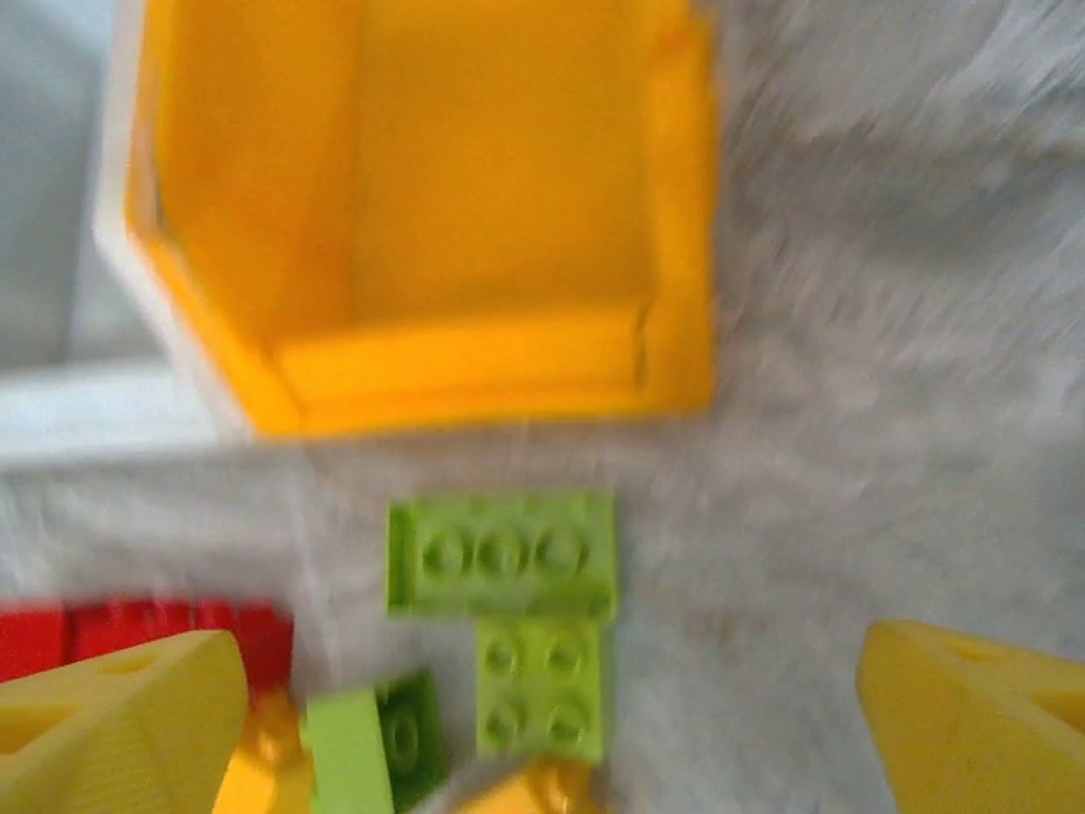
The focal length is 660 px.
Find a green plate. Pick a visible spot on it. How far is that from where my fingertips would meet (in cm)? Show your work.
Where the fingertips would meet: pixel (552, 658), depth ≈ 9.3 cm
Green plate: pixel (500, 557), depth ≈ 17.9 cm
Forward = object depth - fingertip depth = 17.9 - 9.3 = 8.6 cm
Right of the fingertips ≈ -1.3 cm
Down from the fingertips ≈ 0.5 cm
Straight-line distance = √(forward² + right² + down²) = √(8.6² + (-1.3)² + 0.5²) = 8.7 cm
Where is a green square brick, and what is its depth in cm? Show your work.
Position in the image: (541, 687)
Edges: (542, 618), (542, 752)
Span in the image = 752 - 618 = 134 px
Real span ≈ 3.1 cm
Depth = focal length · real span / span in the image = 660 · 3.1 / 134 = 15.3 cm
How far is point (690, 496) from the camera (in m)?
0.177
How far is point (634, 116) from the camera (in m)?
0.198
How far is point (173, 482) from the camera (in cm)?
22.3
